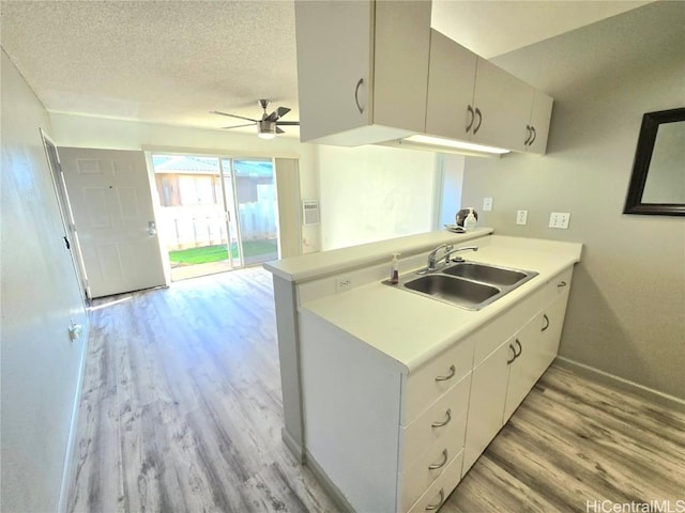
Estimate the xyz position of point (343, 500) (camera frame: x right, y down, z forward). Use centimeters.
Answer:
(0, 110, 127)

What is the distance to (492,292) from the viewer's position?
1.54 metres

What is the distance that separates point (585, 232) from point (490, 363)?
1.47 metres

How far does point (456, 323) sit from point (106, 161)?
4646 millimetres

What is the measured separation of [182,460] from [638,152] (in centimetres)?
326

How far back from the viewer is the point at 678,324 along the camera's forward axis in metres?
1.77

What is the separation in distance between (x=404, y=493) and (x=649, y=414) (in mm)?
1934

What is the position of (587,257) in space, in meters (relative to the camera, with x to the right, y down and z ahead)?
(1.80, 0.00, 2.07)

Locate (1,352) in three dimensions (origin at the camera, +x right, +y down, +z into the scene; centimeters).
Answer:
(-128, 36, 106)

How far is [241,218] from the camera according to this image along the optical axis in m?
5.30

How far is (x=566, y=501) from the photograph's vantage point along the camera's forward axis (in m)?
1.31

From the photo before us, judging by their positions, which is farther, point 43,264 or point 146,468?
point 43,264

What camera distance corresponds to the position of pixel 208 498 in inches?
53.4

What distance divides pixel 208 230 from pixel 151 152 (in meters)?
3.74

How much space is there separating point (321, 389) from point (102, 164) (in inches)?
168

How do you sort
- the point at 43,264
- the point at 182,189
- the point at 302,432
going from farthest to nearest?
1. the point at 182,189
2. the point at 43,264
3. the point at 302,432

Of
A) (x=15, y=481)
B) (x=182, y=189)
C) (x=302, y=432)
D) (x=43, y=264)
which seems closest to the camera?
(x=15, y=481)

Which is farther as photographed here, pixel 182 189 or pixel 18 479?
pixel 182 189

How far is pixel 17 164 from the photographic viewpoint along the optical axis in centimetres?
176

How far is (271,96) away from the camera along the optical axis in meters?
3.05

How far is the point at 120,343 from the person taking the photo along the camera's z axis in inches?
109

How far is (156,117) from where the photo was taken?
3.70 m

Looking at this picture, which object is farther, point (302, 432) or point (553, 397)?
point (553, 397)
